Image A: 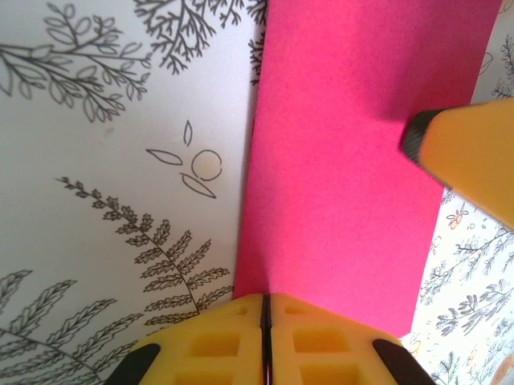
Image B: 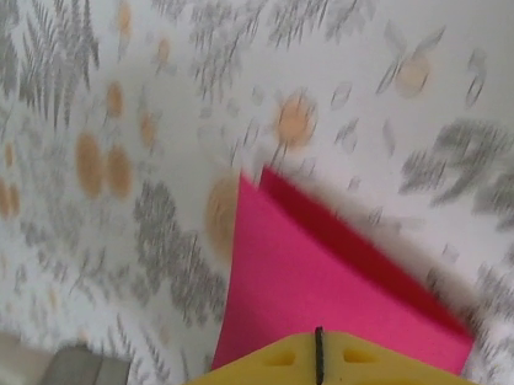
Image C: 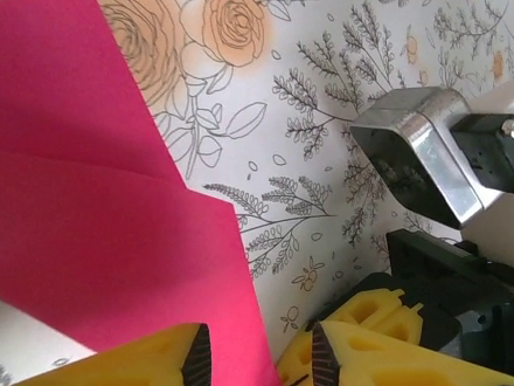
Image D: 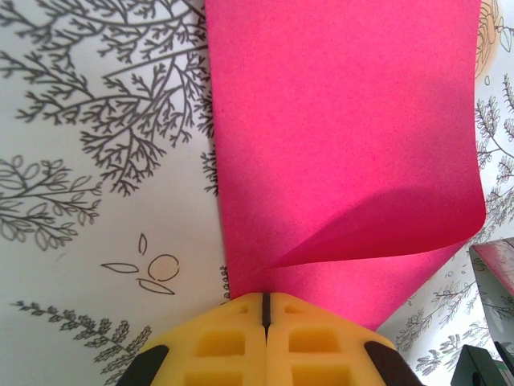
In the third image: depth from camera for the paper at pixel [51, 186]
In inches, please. 4.1 in
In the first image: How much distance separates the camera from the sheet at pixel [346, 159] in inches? 3.6 in
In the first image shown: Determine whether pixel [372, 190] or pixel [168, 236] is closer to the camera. Pixel [168, 236]
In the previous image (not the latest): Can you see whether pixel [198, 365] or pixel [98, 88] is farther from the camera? Pixel [98, 88]
